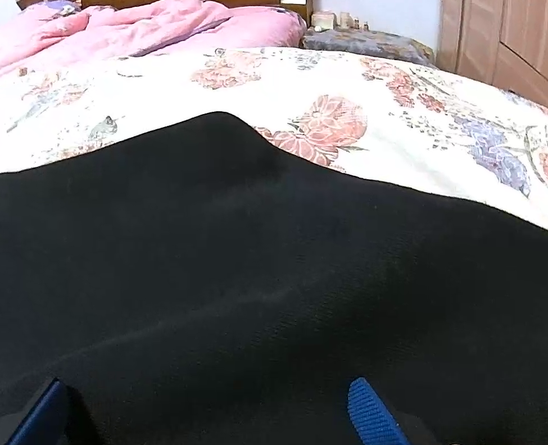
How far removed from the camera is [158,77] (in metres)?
0.36

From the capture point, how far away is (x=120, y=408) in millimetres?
99

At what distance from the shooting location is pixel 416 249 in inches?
6.04

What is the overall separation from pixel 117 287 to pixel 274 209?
8.5cm

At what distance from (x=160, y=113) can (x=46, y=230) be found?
0.17 m

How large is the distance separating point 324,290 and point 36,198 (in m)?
0.18

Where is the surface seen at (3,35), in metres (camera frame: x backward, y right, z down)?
(-1.175, -1.259, -1.057)

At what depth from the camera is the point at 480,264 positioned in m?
0.15

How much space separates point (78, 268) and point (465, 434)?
18.7 centimetres

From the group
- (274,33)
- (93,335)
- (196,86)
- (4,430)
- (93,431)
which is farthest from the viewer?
(274,33)

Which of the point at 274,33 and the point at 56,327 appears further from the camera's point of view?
the point at 274,33

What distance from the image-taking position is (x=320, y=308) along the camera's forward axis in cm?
12.9

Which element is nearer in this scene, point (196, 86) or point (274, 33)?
point (196, 86)

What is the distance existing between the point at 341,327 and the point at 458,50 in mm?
1330

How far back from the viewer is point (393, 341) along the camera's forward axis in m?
0.13

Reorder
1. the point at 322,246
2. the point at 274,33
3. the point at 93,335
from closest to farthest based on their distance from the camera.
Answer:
the point at 93,335 < the point at 322,246 < the point at 274,33

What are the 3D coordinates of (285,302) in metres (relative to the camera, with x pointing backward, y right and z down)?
(-0.132, 0.005, 0.031)

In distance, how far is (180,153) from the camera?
0.693 feet

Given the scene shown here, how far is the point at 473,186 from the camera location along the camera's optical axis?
218 millimetres

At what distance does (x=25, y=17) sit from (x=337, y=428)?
6.852 feet

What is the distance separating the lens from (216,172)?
20.1 centimetres

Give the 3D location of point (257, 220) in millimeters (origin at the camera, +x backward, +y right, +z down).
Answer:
(-172, -8, -1)
